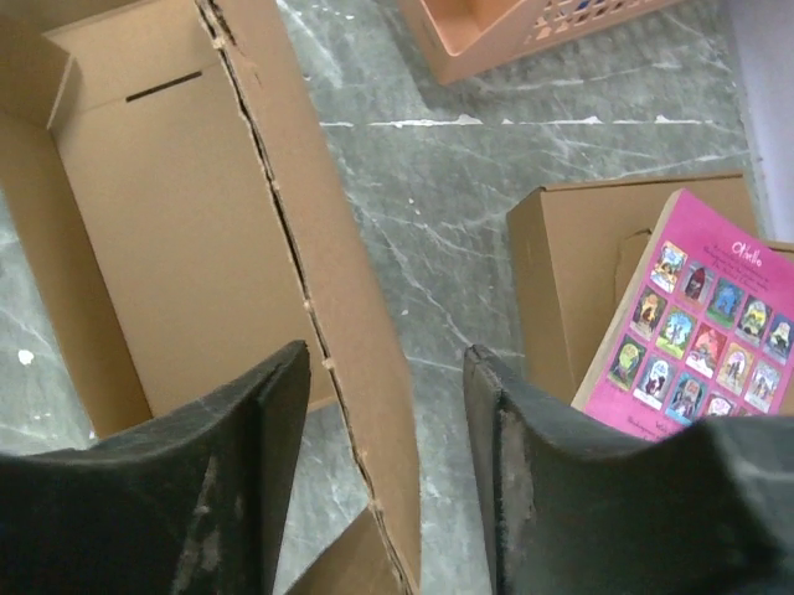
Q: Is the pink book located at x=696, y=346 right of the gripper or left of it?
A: right
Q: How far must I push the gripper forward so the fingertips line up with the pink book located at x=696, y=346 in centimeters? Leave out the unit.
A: 9.3
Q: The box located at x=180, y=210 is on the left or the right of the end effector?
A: left
